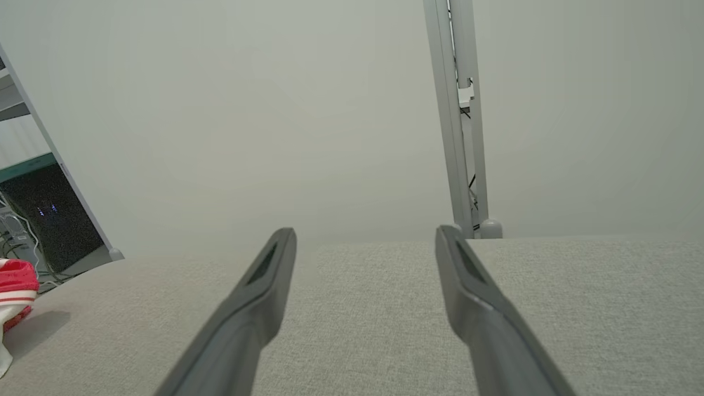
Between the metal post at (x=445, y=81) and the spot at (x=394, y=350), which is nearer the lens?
Pretty sure it's the spot at (x=394, y=350).
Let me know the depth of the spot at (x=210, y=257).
About 49.0 cm.
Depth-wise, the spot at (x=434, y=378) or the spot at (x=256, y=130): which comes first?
Looks like the spot at (x=434, y=378).
